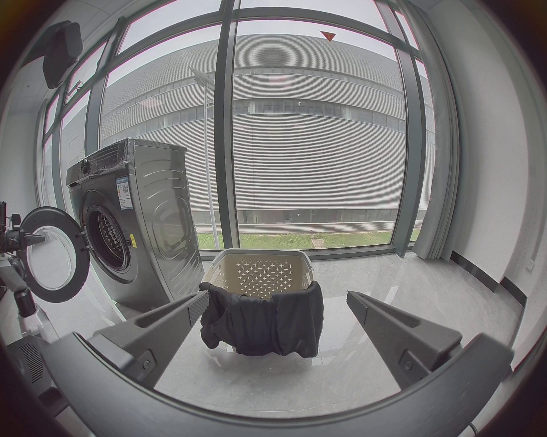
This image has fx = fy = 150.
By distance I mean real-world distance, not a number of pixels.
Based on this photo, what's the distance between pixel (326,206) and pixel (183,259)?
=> about 99.1 cm
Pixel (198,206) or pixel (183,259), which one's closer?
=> pixel (183,259)
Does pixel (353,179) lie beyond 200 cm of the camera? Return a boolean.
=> false
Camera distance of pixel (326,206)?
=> about 108.0 cm
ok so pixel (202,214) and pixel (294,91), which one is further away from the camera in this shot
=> pixel (202,214)
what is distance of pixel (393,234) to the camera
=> about 116.8 cm
